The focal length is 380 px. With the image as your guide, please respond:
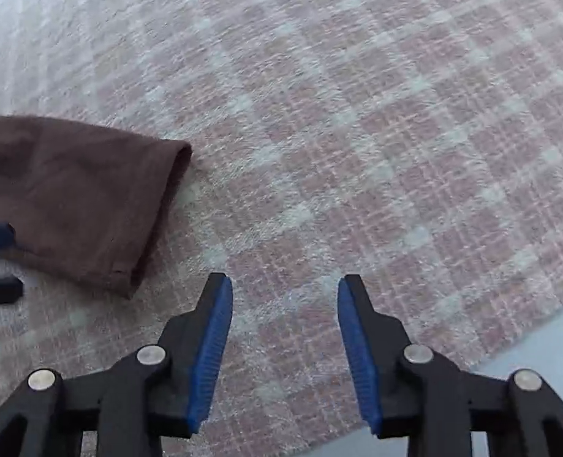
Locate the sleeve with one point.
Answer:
(56, 188)

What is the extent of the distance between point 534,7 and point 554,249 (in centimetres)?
18.7

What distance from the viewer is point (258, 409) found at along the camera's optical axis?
0.181 meters

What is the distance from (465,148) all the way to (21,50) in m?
0.436

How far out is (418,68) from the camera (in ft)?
0.686

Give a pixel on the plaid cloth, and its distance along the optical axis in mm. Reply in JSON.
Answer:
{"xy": [405, 96], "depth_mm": 206}

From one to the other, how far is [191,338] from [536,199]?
7.58 inches

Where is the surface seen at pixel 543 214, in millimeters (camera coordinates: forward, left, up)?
(175, -147, 4)

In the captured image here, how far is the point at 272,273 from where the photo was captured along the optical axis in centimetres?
19.8

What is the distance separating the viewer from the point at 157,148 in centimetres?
21.4

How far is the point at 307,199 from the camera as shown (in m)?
0.204

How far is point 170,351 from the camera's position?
8.3 cm

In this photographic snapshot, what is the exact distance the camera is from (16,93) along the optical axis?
0.289 metres

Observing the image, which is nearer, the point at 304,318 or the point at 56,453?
the point at 56,453

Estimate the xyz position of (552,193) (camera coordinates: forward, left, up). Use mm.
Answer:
(176, -157, 16)

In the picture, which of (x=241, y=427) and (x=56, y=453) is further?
(x=241, y=427)

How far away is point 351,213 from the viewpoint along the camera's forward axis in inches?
7.78

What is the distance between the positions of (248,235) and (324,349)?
0.073 metres
